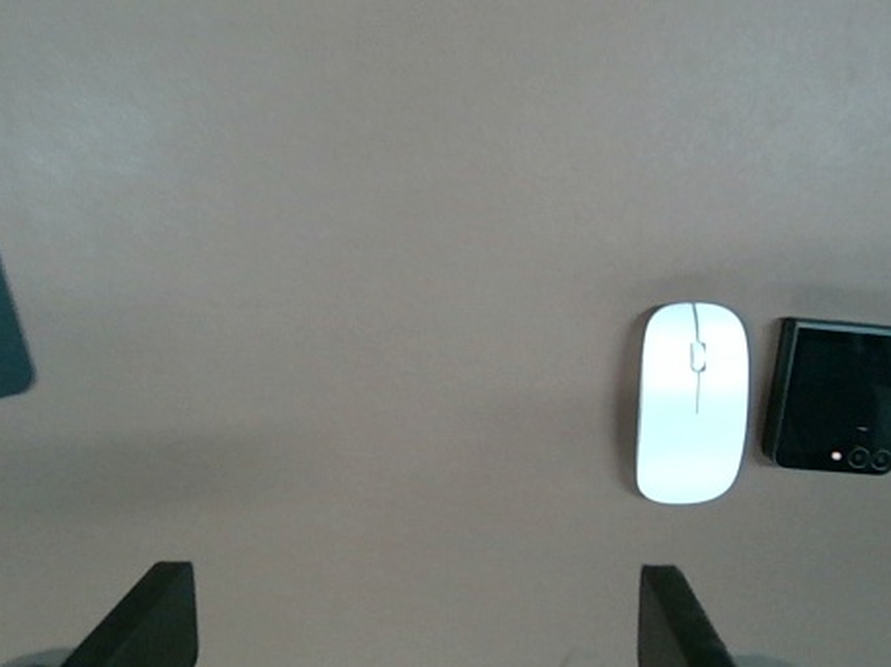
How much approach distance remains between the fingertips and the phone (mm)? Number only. 255
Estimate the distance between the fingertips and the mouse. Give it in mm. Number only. 271
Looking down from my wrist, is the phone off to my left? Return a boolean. false
